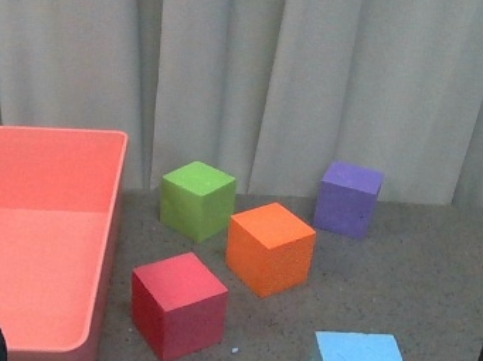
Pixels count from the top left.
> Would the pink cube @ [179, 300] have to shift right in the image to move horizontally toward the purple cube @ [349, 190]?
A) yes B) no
A
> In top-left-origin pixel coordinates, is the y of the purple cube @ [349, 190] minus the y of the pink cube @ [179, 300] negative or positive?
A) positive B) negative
B
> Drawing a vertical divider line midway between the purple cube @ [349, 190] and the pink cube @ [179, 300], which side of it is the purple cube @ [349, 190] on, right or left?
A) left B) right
B
